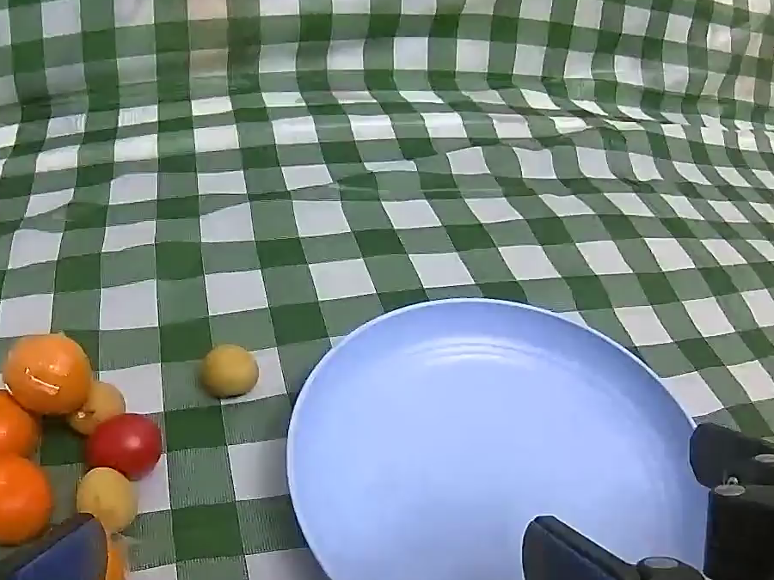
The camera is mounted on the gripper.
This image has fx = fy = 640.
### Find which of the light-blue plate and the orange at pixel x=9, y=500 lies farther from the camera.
the light-blue plate

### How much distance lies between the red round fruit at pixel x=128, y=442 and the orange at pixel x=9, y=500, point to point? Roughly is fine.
2 in

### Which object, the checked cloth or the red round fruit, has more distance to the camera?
the checked cloth

